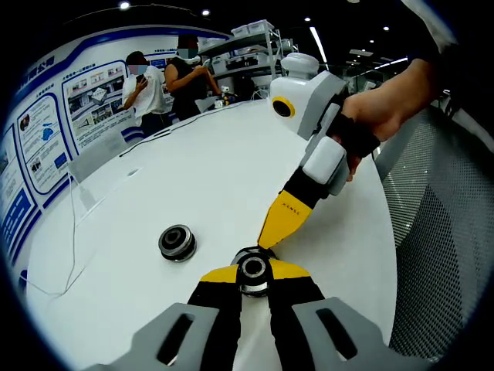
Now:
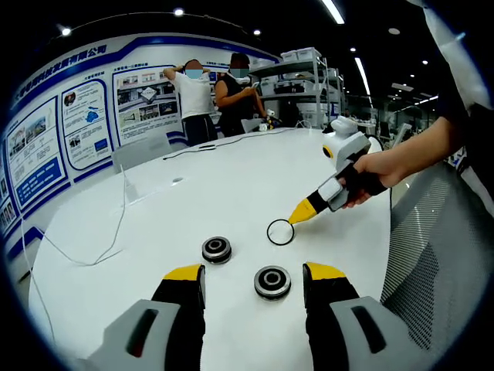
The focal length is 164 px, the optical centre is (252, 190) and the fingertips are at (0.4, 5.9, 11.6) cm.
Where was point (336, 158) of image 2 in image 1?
[303, 110]
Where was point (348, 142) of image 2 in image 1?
[321, 80]
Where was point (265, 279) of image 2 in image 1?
[245, 270]
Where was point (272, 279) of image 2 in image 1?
[253, 268]
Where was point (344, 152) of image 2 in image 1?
[322, 94]
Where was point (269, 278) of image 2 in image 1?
[249, 268]
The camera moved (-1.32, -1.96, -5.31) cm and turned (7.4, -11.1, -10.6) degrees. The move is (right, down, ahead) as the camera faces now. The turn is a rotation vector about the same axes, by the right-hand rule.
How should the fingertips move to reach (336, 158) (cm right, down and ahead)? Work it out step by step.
Match in image 1: (303, 110)
Lens distortion: too large to triangulate
Estimated depth ≈ 23.4 cm
Right of the camera ≈ 13.4 cm
Down from the camera ≈ -5.1 cm
Offset = (right, down, depth) − fingertips = (13.4, -5.1, 23.4) − (0.4, 5.9, 11.6) = (13.0, -11.0, 11.8) cm
Would closing now pinch that exact spot? no
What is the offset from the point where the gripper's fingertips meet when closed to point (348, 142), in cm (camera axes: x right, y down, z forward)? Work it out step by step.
Match in image 1: (321, 80)
Lens distortion: too large to triangulate
Estimated depth ≈ 20.6 cm
Right of the camera ≈ 14.3 cm
Down from the camera ≈ -7.0 cm
Offset = (right, down, depth) − fingertips = (14.3, -7.0, 20.6) − (0.4, 5.9, 11.6) = (13.9, -12.9, 9.0) cm
Would closing now pinch that exact spot? no
